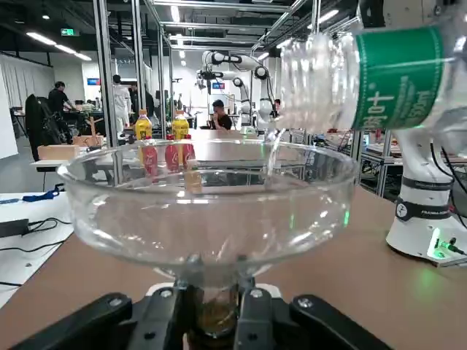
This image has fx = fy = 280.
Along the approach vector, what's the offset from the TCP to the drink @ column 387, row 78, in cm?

Roughly 8.0 centimetres.

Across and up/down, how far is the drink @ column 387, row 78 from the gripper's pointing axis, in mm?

It's 125 millimetres to the right and 120 millimetres up in the gripper's frame.

